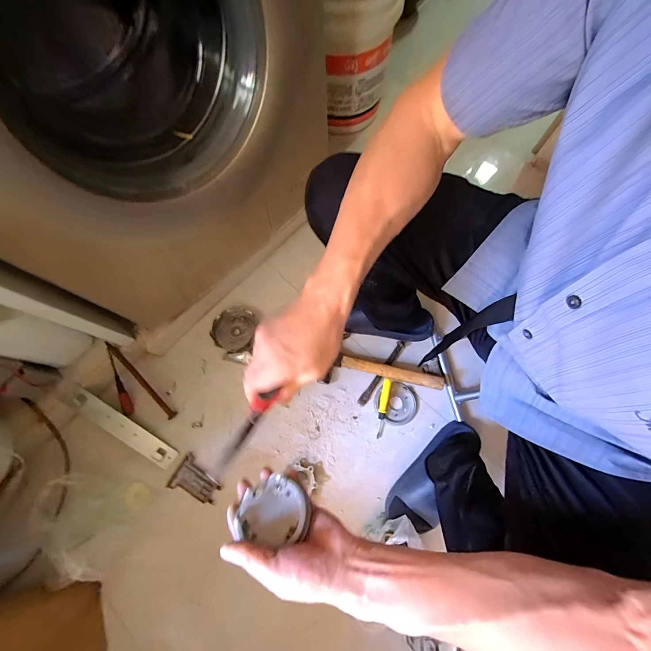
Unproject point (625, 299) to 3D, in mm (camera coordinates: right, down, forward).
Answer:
(190, -17, 195)

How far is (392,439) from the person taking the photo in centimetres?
74.8

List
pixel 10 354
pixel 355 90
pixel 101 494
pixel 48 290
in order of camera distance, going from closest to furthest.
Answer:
pixel 48 290 → pixel 10 354 → pixel 101 494 → pixel 355 90

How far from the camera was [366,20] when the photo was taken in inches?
27.96

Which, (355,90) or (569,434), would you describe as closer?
(569,434)

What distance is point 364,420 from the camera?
2.516 feet

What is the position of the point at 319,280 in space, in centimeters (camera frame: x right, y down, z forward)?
(-0.7, -4.7, 32.5)

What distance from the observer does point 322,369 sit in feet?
1.05

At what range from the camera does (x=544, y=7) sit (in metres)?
0.20

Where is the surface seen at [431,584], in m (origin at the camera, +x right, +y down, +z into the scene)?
(0.097, 0.237, 0.282)

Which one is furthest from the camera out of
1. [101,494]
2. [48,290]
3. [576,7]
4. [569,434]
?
[101,494]

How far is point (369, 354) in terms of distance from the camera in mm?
814

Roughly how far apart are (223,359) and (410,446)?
0.52 meters

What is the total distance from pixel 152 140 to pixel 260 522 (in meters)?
0.58

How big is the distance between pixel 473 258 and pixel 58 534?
91.4cm

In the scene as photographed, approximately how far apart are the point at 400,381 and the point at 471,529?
354 mm

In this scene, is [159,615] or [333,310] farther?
[159,615]

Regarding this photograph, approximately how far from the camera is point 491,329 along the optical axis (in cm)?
42.0

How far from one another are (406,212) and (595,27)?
178mm

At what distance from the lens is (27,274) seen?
0.46 meters

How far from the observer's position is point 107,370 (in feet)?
2.51

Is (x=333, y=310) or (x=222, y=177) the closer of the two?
(x=333, y=310)

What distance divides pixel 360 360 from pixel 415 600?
1.735ft
